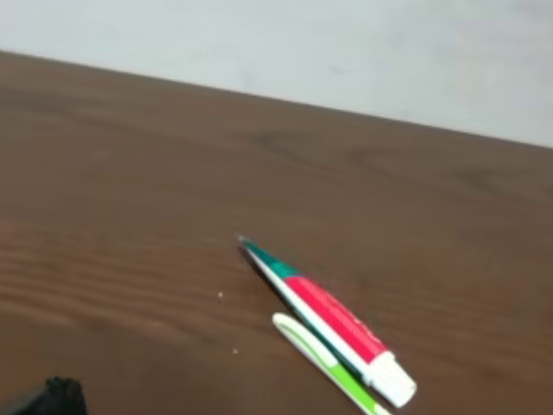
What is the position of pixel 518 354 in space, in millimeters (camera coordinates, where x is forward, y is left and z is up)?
(343, -151, -92)

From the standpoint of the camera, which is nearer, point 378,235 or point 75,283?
point 75,283

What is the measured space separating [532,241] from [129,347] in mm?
323

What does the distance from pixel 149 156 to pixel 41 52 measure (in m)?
0.231

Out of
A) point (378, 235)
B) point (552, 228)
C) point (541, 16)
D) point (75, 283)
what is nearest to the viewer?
point (75, 283)

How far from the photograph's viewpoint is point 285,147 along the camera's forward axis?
53.0 cm

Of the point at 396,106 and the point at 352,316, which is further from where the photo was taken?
the point at 396,106

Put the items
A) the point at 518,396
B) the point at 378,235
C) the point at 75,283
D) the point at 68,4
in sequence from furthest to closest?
the point at 68,4 → the point at 378,235 → the point at 75,283 → the point at 518,396

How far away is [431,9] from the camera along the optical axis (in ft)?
1.811

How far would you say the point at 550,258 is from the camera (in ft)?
1.426

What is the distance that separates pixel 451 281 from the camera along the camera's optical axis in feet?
1.300

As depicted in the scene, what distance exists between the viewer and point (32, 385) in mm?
292

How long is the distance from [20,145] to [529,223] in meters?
0.423

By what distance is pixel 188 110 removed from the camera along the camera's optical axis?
0.571 m

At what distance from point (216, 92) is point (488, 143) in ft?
0.972

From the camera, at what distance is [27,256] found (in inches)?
14.52

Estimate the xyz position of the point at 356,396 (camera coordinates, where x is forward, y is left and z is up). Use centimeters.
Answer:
(29.6, -4.2, -9.8)

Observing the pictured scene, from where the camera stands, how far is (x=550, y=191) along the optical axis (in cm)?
53.0

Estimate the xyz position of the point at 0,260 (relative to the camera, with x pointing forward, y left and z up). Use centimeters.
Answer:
(36.3, 16.2, -3.1)

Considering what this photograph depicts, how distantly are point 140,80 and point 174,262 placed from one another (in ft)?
0.965

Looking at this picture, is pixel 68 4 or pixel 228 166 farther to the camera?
pixel 68 4

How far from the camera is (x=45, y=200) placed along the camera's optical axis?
420mm

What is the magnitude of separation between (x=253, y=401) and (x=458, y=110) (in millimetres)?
425
